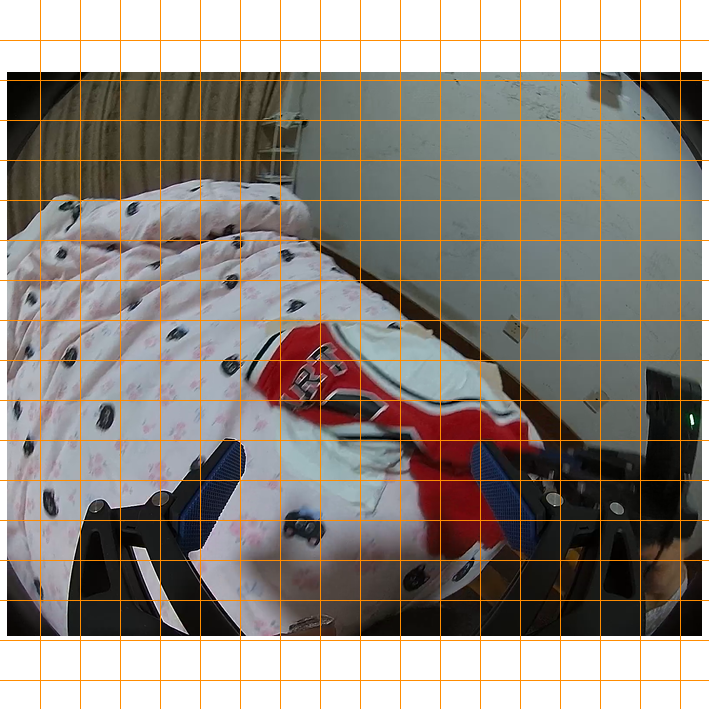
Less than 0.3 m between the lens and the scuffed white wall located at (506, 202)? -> no
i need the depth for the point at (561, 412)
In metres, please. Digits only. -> 0.759
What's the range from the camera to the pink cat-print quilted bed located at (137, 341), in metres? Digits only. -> 0.269
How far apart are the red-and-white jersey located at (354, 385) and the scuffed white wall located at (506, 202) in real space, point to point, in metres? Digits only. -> 0.878
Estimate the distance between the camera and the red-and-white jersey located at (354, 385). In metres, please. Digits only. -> 0.206
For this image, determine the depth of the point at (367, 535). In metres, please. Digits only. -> 0.178
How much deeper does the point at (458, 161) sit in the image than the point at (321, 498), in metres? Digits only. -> 0.520
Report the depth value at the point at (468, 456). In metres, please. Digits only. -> 0.179
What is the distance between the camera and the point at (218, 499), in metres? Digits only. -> 0.079
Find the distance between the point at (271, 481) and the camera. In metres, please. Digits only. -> 0.199
